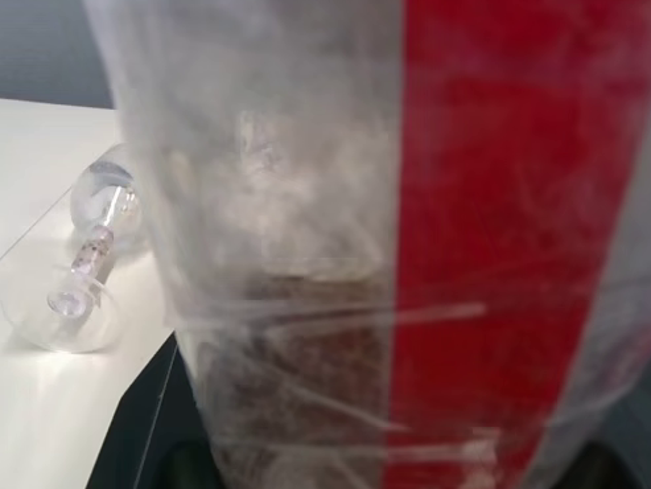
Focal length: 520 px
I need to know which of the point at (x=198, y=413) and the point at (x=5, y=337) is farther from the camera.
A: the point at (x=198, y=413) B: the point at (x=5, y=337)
B: the point at (x=5, y=337)
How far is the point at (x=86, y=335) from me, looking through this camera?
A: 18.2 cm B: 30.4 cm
B: 30.4 cm
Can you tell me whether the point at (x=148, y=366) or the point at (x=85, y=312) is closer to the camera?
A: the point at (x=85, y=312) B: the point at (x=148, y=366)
B: the point at (x=148, y=366)
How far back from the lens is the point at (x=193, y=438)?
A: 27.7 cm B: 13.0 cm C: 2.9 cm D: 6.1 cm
D: 6.1 cm
